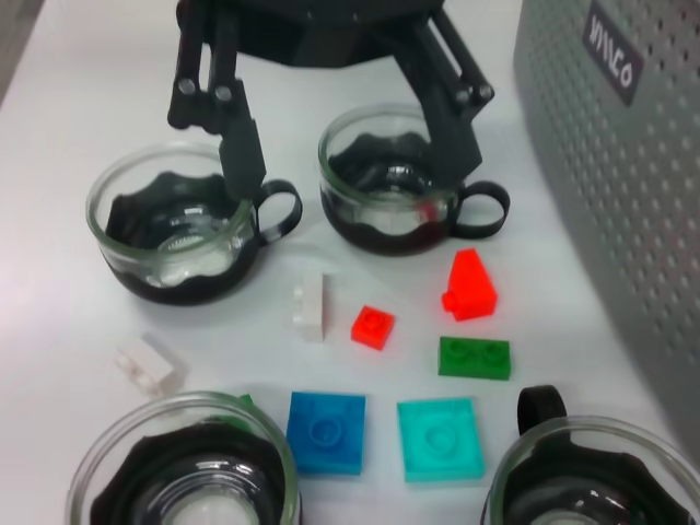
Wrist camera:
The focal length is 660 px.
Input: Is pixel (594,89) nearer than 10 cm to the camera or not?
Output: no
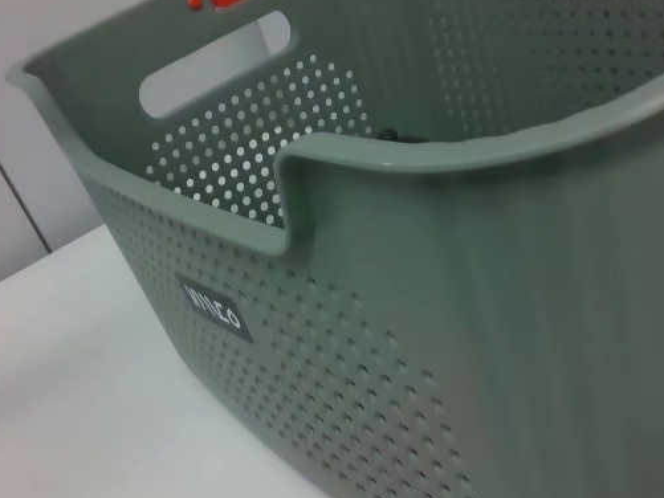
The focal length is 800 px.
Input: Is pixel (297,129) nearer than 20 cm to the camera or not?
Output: no
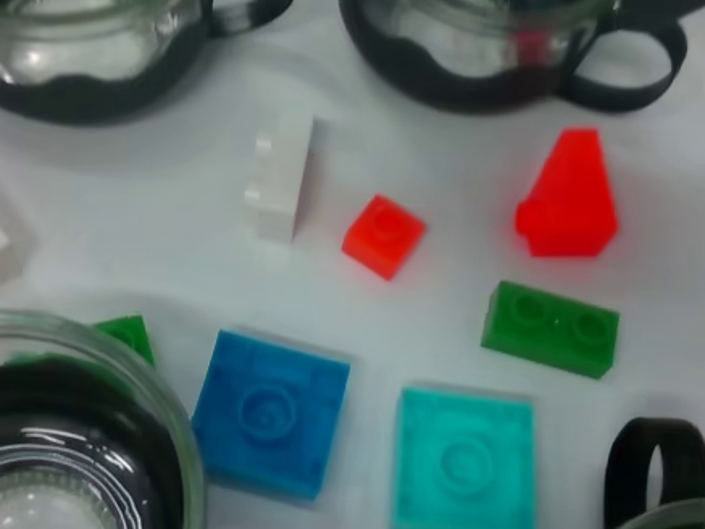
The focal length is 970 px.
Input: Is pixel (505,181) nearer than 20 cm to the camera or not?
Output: no
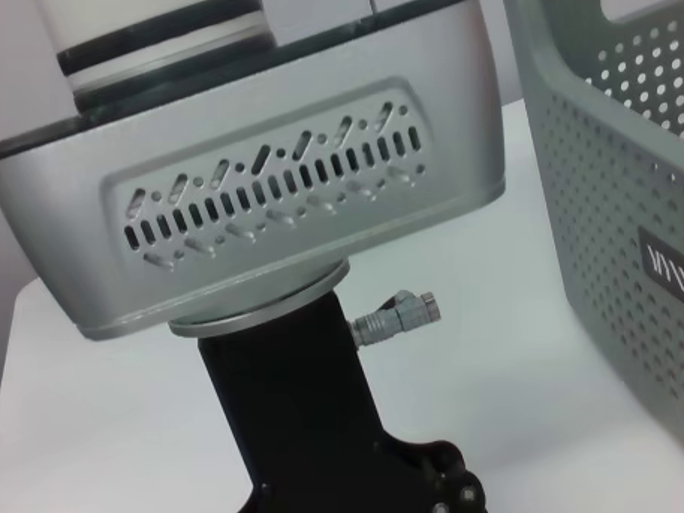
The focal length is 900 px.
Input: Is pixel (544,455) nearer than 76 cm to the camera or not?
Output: yes
